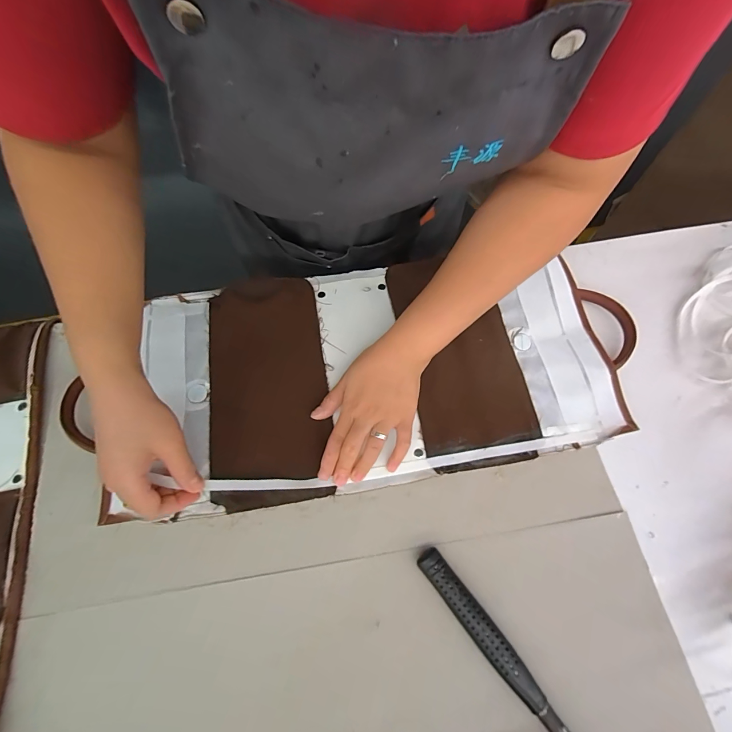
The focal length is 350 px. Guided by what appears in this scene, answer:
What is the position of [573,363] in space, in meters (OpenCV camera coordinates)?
(0.228, -0.002, 0.385)

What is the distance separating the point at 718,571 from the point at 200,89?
541 mm

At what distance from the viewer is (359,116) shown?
0.595ft

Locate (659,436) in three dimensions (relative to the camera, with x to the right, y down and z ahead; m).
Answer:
(0.310, 0.074, 0.370)

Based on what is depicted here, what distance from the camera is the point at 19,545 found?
31.2 centimetres

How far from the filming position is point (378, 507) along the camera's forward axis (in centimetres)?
33.3

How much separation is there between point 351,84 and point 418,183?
0.291 feet

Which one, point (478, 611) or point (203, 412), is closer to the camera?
point (478, 611)

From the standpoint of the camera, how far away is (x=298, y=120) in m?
0.186

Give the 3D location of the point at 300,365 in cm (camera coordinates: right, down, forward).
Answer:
(-7.2, 0.0, 38.5)

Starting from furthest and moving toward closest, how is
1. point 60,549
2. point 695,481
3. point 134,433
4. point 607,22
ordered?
point 695,481, point 60,549, point 134,433, point 607,22

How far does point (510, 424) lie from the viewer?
1.193 feet

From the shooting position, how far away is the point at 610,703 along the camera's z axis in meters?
0.273

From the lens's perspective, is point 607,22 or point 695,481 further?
point 695,481

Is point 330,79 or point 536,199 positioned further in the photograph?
point 536,199

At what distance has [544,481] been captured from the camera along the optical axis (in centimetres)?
34.6

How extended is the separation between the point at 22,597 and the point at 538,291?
58.2cm

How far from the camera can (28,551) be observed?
31.2 centimetres

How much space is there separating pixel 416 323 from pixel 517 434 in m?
0.161

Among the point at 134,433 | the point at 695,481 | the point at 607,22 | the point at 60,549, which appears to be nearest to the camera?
the point at 607,22

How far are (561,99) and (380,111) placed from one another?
0.104 m

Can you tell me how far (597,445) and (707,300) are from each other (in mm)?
254

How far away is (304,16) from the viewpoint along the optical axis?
14.1cm
